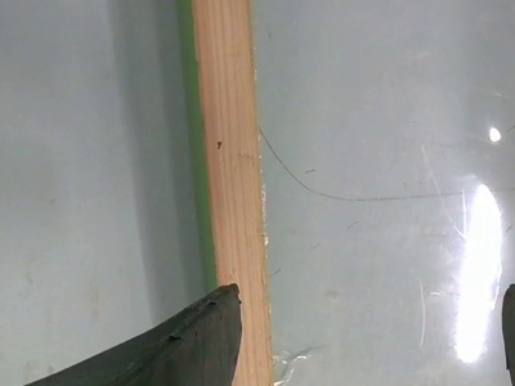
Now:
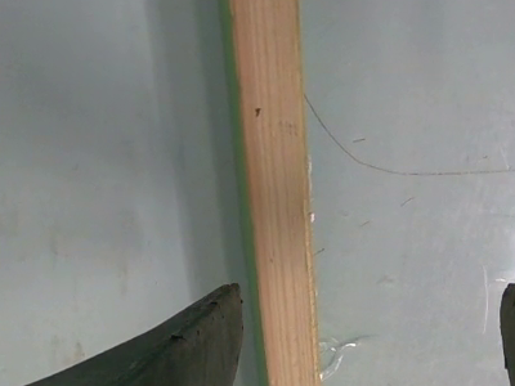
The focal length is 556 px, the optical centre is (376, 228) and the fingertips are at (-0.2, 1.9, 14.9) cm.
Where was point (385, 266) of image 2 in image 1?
[333, 284]
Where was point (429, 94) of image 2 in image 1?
[369, 129]
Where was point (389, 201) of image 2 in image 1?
[336, 224]
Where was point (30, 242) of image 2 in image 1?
[6, 272]
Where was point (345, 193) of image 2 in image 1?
[297, 218]
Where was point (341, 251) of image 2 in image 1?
[294, 271]
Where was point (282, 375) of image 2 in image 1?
[241, 385]
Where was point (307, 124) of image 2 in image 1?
[262, 156]
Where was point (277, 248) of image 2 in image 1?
[236, 269]
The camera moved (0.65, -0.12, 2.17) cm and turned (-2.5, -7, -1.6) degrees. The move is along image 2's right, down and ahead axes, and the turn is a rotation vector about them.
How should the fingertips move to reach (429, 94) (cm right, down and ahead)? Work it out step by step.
Match in image 1: (369, 129)
Lens distortion: small
Corrected for the turn = (369, 129) rotated by (2.5, 7, 1.6) degrees = (441, 104)
Disparity in x = 441 − 429 = 12 px
Pixels from centre = 441 − 376 = 65 px
Depth = (focal length × move right − pixels from centre × move ahead) / disparity = (556 × 0.65 − 65 × 2.17) / 12 = (361.4 − 141.05) / 12 = 220.35 / 12 = 18.4 cm
Right of the camera = (x − centre x) × depth / focal length = (429 − 376) × 18.4 / 556 = 1.8 cm
Down from the camera = (y − centre y) × depth / focal length = (94 − 228) × 18.4 / 556 = -4.4 cm
From the fingertips = (right, down, depth) − fingertips = (1.8, -4.4, 18.4) − (-0.2, 1.9, 14.9) = (2.0, -6.3, 3.5) cm
Between the fingers? no
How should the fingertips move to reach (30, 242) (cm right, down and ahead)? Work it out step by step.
Match in image 1: (6, 272)
Lens distortion: small
Corrected for the turn = (6, 272) rotated by (2.5, 7, 1.6) degrees = (97, 237)
Disparity in x = 97 − 30 = 67 px
Pixels from centre = 97 − 376 = -279 px
Depth = (focal length × move right − pixels from centre × move ahead) / disparity = (556 × 0.65 − (-279) × 2.17) / 67 = (361.4 − (-605.43)) / 67 = 966.83 / 67 = 14.4 cm
Right of the camera = (x − centre x) × depth / focal length = (30 − 376) × 14.4 / 556 = -9.0 cm
Down from the camera = (y − centre y) × depth / focal length = (242 − 228) × 14.4 / 556 = 0.4 cm
From the fingertips = (right, down, depth) − fingertips = (-9.0, 0.4, 14.4) − (-0.2, 1.9, 14.9) = (-8.8, -1.5, -0.5) cm
Between the fingers? no
